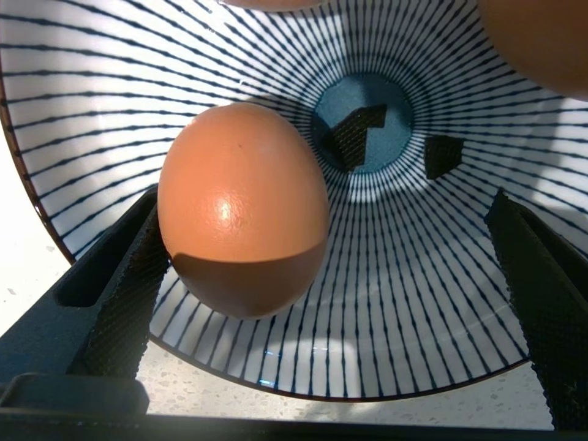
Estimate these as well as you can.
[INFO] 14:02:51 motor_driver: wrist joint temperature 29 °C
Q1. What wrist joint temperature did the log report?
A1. 29 °C

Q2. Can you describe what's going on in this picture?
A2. A white bowl with dark blue radiating stripes sits on a pale speckled surface, with brown eggs in it. Dark gripper parts show at the edges of the view, and strong light casts shadows across the bowl.

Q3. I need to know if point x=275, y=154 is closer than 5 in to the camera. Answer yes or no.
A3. yes

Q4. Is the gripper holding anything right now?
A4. No, it doesn't appear to be.

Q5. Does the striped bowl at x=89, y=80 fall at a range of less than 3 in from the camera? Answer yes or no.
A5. no

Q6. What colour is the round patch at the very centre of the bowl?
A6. Blue

